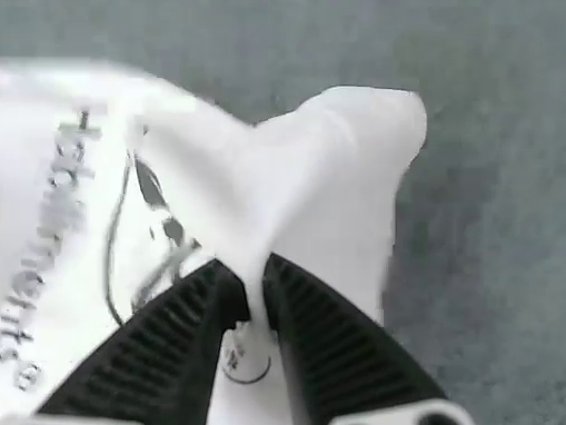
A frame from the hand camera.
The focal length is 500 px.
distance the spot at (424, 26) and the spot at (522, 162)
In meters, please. 0.093
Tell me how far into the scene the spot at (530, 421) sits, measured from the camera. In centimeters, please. 25.5
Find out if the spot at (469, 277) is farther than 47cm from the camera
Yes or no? No.
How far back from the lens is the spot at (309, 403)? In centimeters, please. 8.5
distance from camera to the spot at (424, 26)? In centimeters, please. 28.2
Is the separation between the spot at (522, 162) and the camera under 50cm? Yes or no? Yes.
